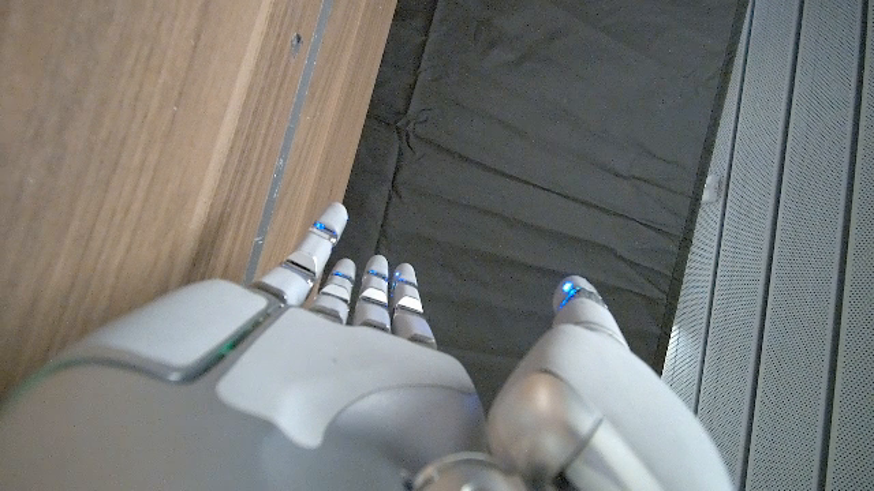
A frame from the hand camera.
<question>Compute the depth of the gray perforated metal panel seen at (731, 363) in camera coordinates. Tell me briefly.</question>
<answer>Looks like 123.3 cm.</answer>
